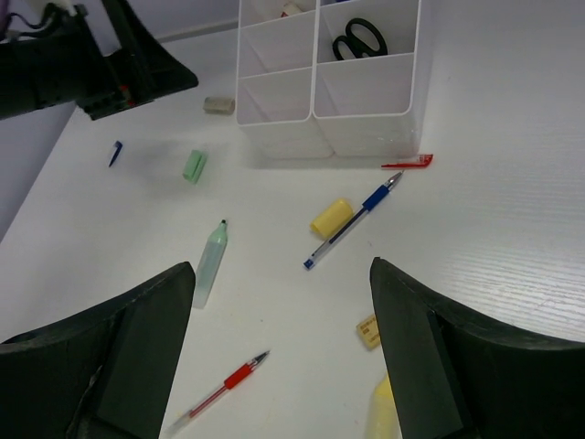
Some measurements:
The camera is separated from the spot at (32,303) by 53.8 cm.
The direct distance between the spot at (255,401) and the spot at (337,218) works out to 19.0 cm.
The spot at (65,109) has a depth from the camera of 74.0 cm.
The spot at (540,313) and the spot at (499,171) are 12.7 cm apart.
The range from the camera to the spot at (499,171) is 32.3 cm.
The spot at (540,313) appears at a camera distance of 26.9 cm.
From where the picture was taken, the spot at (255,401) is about 33.5 cm away.
